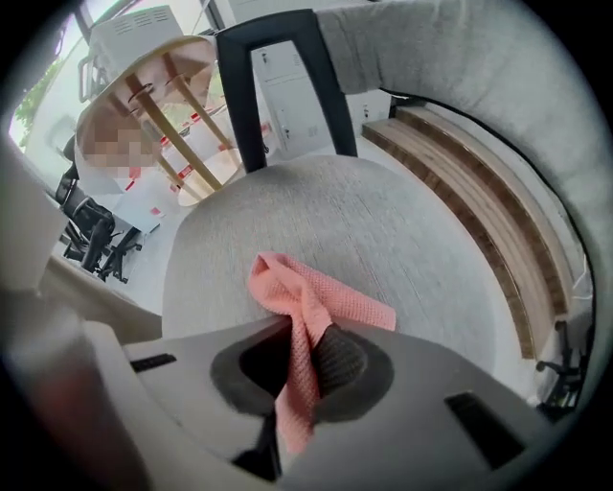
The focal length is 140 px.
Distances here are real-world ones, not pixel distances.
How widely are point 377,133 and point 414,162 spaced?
12.63 inches

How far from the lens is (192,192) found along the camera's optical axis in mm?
592

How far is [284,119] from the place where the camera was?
2.221ft

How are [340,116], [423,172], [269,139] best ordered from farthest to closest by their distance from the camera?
[269,139] → [423,172] → [340,116]

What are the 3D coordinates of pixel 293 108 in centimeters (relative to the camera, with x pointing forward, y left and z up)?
(63.9, 7.3, 75.6)

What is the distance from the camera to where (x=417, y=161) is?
60.0 centimetres

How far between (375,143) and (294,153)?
0.555m

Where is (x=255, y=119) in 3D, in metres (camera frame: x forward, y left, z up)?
(0.149, 0.067, 0.162)

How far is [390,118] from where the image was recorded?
0.817m

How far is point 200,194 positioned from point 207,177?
0.889ft

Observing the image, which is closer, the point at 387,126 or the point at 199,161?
the point at 199,161

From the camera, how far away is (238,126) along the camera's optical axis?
5.87 inches

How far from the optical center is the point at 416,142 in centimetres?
64.9

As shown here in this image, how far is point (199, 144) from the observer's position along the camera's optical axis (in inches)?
29.38

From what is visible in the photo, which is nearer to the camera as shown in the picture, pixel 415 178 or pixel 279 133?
pixel 415 178

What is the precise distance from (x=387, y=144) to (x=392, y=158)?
96mm

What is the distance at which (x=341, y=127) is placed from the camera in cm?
17.7
